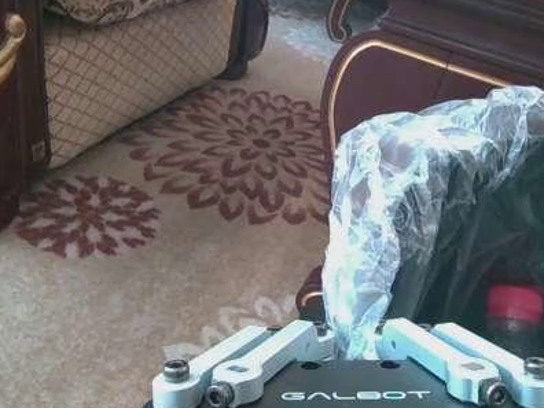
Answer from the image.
The distance between the camera and the surface at 169,278 comes out to 79.8cm.
The distance from the surface at 106,116 to the surface at 272,243 is 36.8cm.
Between the surface at 447,92 and the surface at 272,243, the nearer to the camera turns out to be the surface at 447,92.
In camera coordinates, the surface at 272,131 has a depth of 124.3cm.
The surface at 210,85 appears at a camera distance of 137.9cm.
The z-distance from the camera to the surface at 98,157 is 102.8cm.
The distance between the camera and the surface at 106,116 comes out to 96.3cm.
The vector from the surface at 447,92 to the surface at 272,131 has a length of 72.2cm.
